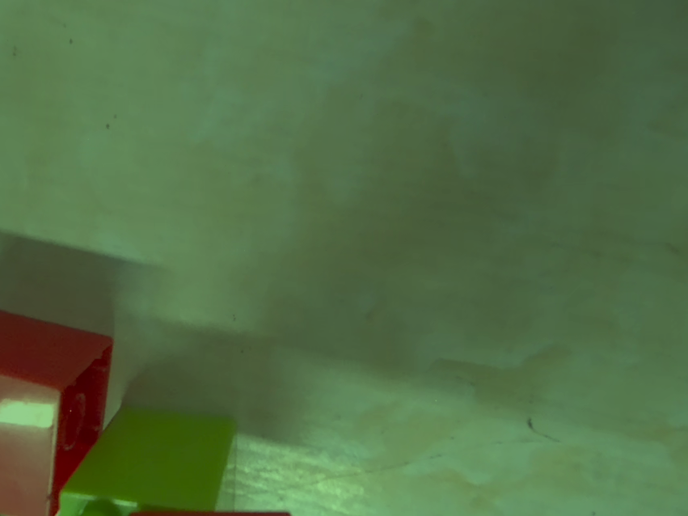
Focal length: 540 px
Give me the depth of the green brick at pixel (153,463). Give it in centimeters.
11.2

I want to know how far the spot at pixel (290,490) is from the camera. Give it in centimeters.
14.2

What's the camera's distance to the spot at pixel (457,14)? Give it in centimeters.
12.7

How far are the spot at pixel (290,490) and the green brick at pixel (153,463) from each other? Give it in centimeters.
4.3

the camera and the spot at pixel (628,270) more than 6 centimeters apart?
Yes.

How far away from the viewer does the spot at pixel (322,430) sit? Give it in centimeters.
14.0

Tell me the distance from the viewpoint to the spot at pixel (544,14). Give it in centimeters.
12.9

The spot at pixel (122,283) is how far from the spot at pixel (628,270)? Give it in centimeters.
11.7

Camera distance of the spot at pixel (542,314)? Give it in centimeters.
13.9

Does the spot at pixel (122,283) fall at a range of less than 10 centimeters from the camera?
No.

